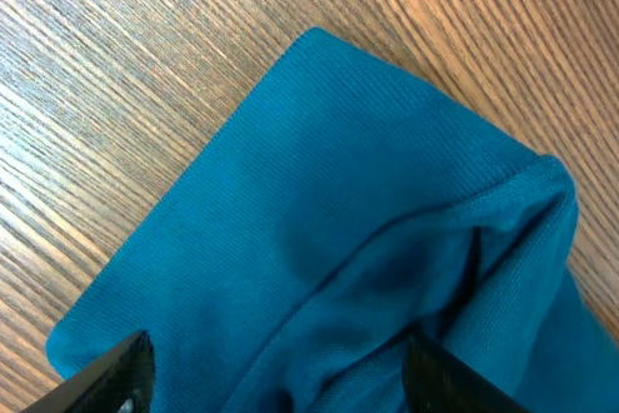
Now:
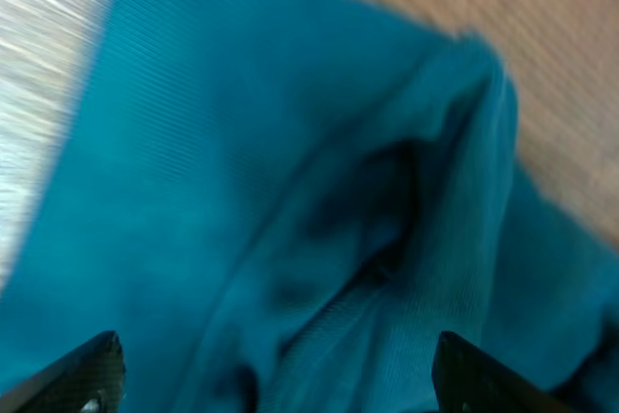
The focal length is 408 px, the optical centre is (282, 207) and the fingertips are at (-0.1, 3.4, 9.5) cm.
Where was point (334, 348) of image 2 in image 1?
[371, 392]
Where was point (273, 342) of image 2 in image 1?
[318, 374]
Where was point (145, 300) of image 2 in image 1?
[222, 313]
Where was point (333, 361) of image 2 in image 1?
[368, 403]
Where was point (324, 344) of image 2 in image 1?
[363, 387]
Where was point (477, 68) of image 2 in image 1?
[555, 186]
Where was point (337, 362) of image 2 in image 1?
[371, 405]
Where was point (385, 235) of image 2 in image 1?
[438, 303]
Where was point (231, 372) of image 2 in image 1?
[274, 392]
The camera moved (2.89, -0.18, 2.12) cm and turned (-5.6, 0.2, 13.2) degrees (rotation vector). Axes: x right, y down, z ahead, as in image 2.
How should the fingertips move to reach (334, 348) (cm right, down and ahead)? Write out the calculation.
Match in image 1: (371, 392)
Lens distortion: small
Without the rotation = (371, 392) rotated by (5.6, -0.2, -13.2) degrees = (400, 322)
Disparity in x = 400 - 334 = 66 px
Pixels from centre = 400 - 282 = 118 px
Depth = (focal length · move right - pixels from centre · move ahead) / disparity = (408 · 2.89 - 118 · 2.12) / 66 = (1179.12 - 250.16) / 66 = 928.96 / 66 = 14.1 cm
Right of the camera = (x - centre x) · depth / focal length = (334 - 282) · 14.1 / 408 = 1.8 cm
Down from the camera = (y - centre y) · depth / focal length = (348 - 207) · 14.1 / 408 = 4.9 cm
From the fingertips = (right, down, depth) - fingertips = (1.8, 4.9, 14.1) - (-0.1, 3.4, 9.5) = (1.9, 1.5, 4.6) cm
Between the fingers? no
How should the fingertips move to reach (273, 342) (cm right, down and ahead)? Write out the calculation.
Match in image 1: (318, 374)
Lens distortion: small
Without the rotation = (318, 374) rotated by (5.6, -0.2, -13.2) degrees = (347, 317)
Disparity in x = 347 - 273 = 74 px
Pixels from centre = 347 - 282 = 65 px
Depth = (focal length · move right - pixels from centre · move ahead) / disparity = (408 · 2.89 - 65 · 2.12) / 74 = (1179.12 - 137.8) / 74 = 1041.32 / 74 = 14.1 cm
Right of the camera = (x - centre x) · depth / focal length = (273 - 282) · 14.1 / 408 = -0.3 cm
Down from the camera = (y - centre y) · depth / focal length = (342 - 207) · 14.1 / 408 = 4.7 cm
From the fingertips = (right, down, depth) - fingertips = (-0.3, 4.7, 14.1) - (-0.1, 3.4, 9.5) = (-0.2, 1.3, 4.6) cm
Between the fingers? no
